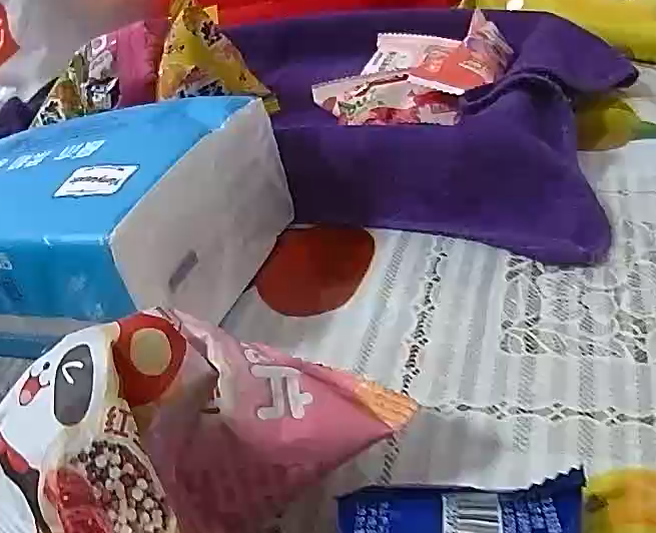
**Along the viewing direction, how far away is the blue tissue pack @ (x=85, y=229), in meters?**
Around 0.16 m.

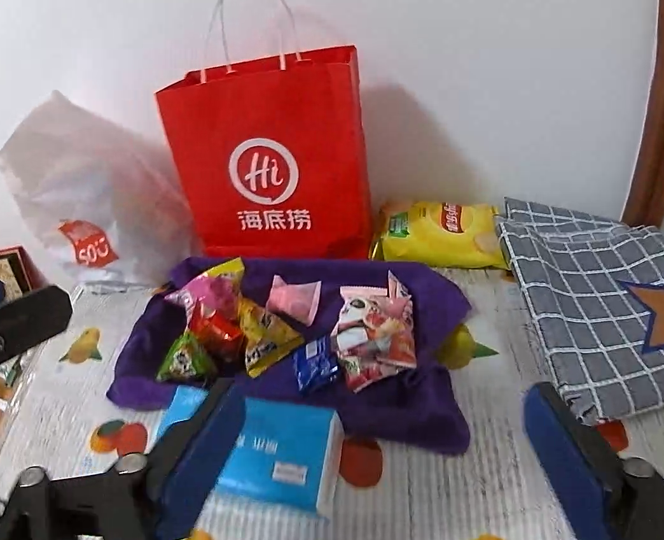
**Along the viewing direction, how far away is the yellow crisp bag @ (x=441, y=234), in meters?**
Around 0.49 m.

